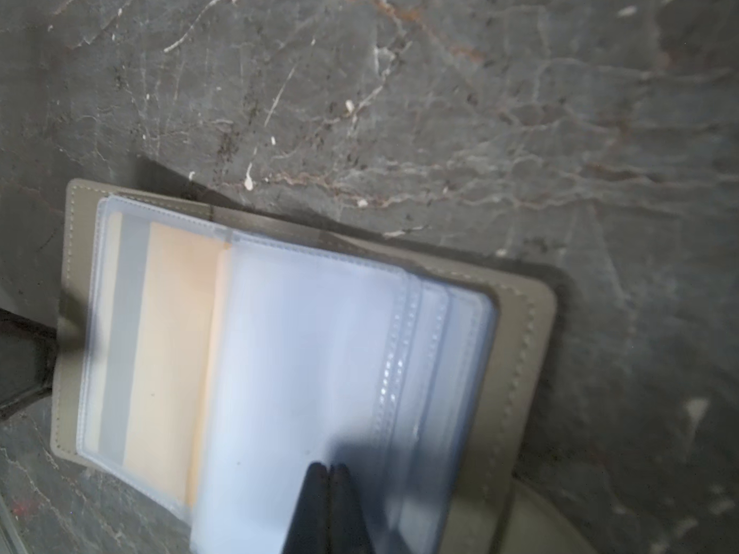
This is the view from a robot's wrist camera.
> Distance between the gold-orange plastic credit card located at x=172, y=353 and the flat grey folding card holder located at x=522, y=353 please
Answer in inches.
4.0
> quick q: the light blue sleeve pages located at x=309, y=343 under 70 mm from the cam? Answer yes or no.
no
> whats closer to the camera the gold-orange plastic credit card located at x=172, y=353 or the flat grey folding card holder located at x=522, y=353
flat grey folding card holder
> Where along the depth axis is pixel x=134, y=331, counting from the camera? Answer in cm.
11.5
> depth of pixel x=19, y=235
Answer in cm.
18.4
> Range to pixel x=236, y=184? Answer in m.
0.116
